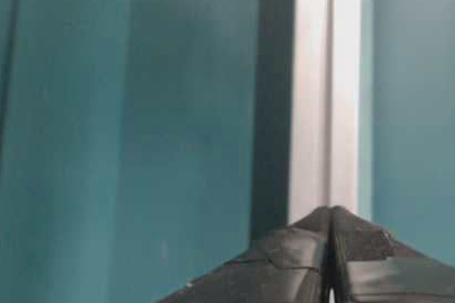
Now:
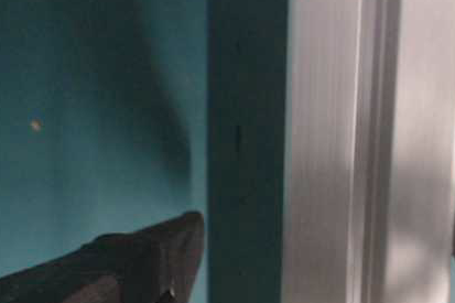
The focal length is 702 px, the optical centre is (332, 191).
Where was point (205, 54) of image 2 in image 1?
[253, 210]
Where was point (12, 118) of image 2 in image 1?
[160, 240]
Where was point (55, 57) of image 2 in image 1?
[184, 212]
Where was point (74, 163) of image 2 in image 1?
[187, 262]
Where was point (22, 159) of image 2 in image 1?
[161, 260]
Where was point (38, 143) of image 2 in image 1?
[170, 252]
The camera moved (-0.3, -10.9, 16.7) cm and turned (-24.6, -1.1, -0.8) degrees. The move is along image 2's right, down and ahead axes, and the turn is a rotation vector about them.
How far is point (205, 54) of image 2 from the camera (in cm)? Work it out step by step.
Match in image 1: (253, 210)
Lens distortion: small
With the camera's turn undone = (253, 210) rotated by (24.6, 1.1, 0.8) degrees = (263, -109)
Disparity in y = -109 - 54 = -163 px
Pixels from centre = -109 - 191 = -300 px
Depth = (focal length * move down - pixels from centre * move ahead) / disparity = (702 * (-10.9) - (-300) * 16.7) / (-163) = (-7651.8 - (-5010)) / (-163) = -2641.8 / (-163) = 16.2 cm
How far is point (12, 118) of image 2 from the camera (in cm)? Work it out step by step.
Match in image 1: (160, 240)
Lens distortion: small
With the camera's turn undone = (160, 240) rotated by (24.6, 1.1, 0.8) degrees = (165, -75)
Disparity in y = -75 - 118 = -193 px
Pixels from centre = -75 - 191 = -266 px
Depth = (focal length * move down - pixels from centre * move ahead) / disparity = (702 * (-10.9) - (-266) * 16.7) / (-193) = (-7651.8 - (-4442.2)) / (-193) = -3209.6 / (-193) = 16.6 cm
